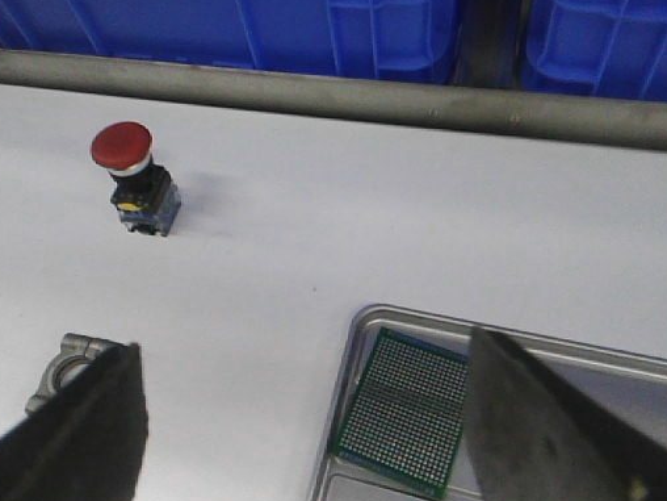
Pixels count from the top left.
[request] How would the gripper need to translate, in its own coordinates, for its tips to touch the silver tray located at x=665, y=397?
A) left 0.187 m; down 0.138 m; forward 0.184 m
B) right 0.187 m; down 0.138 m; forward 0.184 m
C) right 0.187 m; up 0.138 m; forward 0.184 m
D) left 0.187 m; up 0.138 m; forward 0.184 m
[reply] B)
